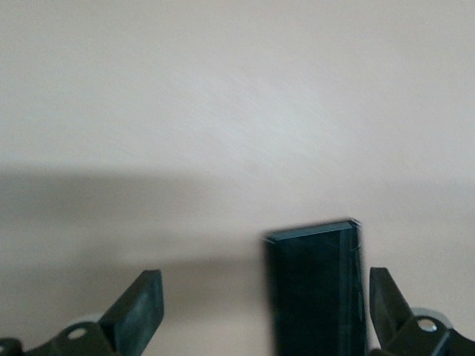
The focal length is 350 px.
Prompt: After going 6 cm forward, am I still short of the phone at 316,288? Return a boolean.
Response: true

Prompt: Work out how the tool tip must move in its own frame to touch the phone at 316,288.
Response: right 1.2 in, down 2.0 in, forward 3.3 in

